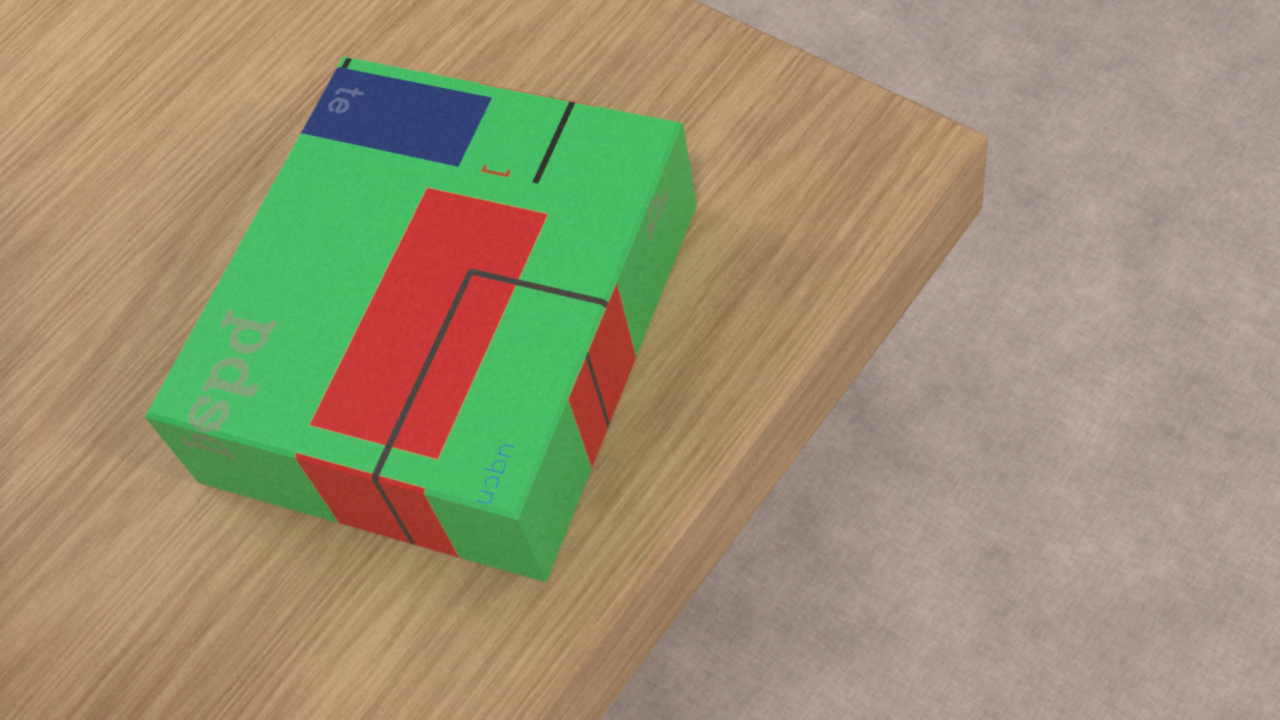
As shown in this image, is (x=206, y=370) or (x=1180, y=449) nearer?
(x=206, y=370)

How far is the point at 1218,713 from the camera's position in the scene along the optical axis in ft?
3.874

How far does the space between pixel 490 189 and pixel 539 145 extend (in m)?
0.013

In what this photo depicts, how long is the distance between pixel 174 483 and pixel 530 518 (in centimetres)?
8.1

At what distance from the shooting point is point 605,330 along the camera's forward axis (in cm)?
29.2

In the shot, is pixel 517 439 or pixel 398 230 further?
pixel 398 230

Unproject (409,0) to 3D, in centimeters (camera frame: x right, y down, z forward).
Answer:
(-5.3, -8.2, 37.2)

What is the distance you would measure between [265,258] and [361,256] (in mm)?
19

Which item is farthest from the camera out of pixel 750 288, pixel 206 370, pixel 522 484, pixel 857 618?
pixel 857 618

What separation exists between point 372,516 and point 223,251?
8.0 centimetres

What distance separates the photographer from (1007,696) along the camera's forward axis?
120.7cm

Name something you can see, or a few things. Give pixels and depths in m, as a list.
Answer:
- box (434, 313): 0.292 m

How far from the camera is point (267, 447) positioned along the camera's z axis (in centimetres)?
28.3

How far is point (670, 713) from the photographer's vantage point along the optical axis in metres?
1.234

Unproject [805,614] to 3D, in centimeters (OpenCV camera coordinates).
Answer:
(12.8, 19.7, 126.0)

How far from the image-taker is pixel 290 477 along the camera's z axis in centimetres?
29.1

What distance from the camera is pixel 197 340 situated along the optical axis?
0.971 feet

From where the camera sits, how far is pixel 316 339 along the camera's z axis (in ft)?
0.960
